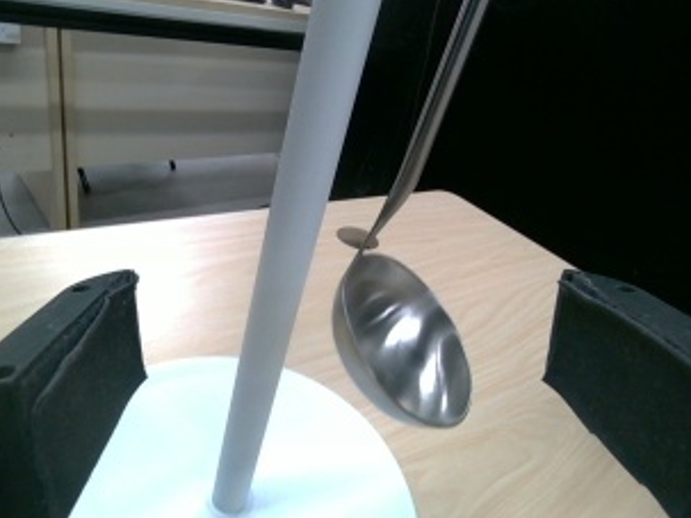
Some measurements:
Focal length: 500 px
Next: the ladle bowl at pixel (400, 336) or the spot at pixel (571, 279), which is closer to the camera? -> the spot at pixel (571, 279)
Estimate the distance between the camera and the pole at pixel (293, 238). (Unit: centimeters) -> 16.2 cm
i need the depth for the spot at pixel (375, 500)
(Unit: centimeters) -> 28.1 cm
